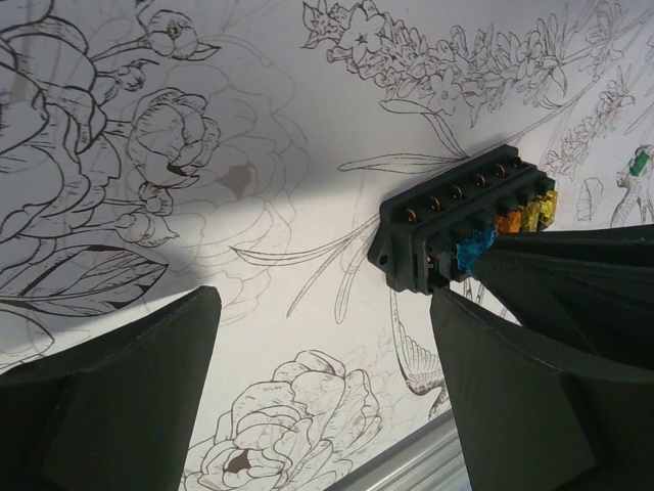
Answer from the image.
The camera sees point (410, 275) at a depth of 8 in.
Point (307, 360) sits 8 in from the camera.
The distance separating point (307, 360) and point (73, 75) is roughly 6 in.
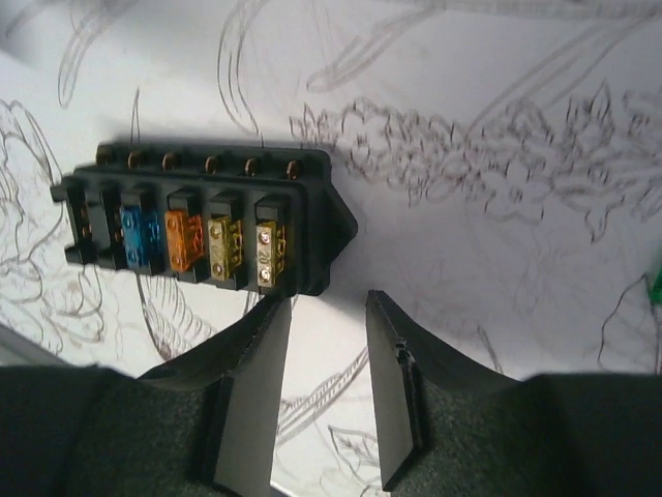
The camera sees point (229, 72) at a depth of 6 in.
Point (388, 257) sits 6 in from the camera.
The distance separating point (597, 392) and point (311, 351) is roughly 6 in.
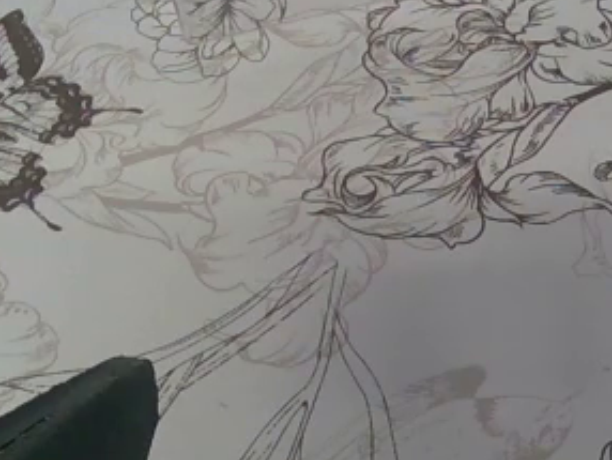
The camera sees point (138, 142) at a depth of 10 in.
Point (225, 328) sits 9 in from the camera.
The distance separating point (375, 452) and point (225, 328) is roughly 2 in.
